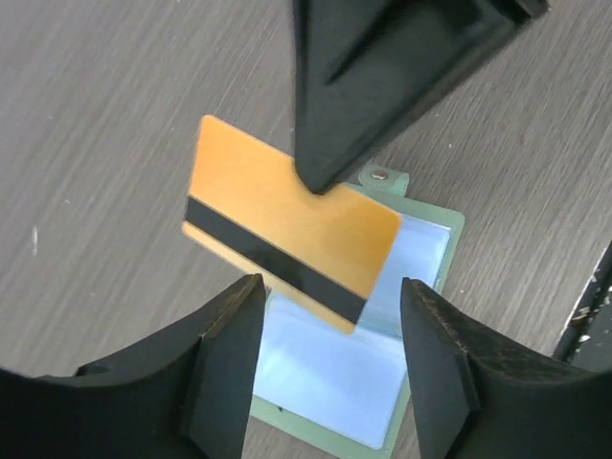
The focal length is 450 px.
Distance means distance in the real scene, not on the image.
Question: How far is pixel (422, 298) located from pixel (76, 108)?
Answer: 0.391 m

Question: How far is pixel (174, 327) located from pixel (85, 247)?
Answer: 0.302 m

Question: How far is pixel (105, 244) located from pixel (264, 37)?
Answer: 0.203 m

